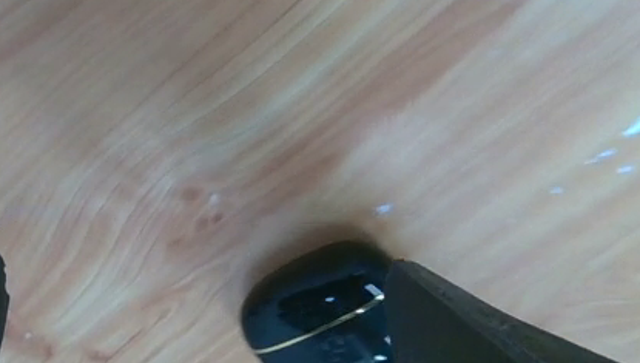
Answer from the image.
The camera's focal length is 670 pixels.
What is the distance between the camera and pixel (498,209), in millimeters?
I'd estimate 206 millimeters.
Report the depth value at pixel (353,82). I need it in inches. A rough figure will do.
I'd say 7 inches.
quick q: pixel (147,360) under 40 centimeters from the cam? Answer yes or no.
Yes
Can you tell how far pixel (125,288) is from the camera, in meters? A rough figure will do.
It's 0.22 meters away.
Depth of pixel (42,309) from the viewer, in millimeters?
Estimated at 222 millimeters.
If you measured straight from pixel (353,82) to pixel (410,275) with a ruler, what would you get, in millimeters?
Around 67 millimeters.
